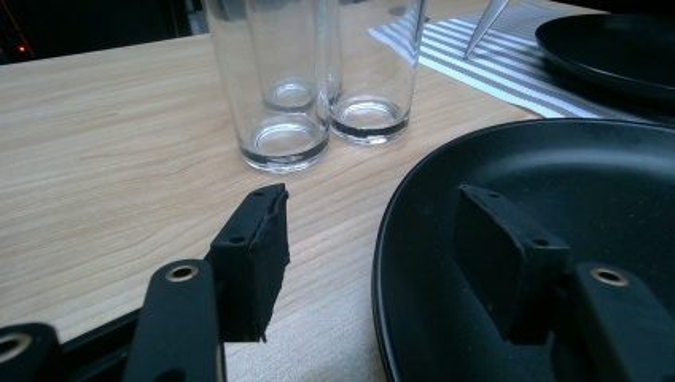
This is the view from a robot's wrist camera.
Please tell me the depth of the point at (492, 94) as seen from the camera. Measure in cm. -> 28.6 cm
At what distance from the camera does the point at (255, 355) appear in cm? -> 12.5 cm
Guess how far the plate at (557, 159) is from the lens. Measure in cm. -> 17.8 cm
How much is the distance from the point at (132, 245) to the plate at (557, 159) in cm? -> 21.7 cm
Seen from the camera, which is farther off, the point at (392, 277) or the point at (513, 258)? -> the point at (392, 277)
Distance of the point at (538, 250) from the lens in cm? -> 6.8 cm
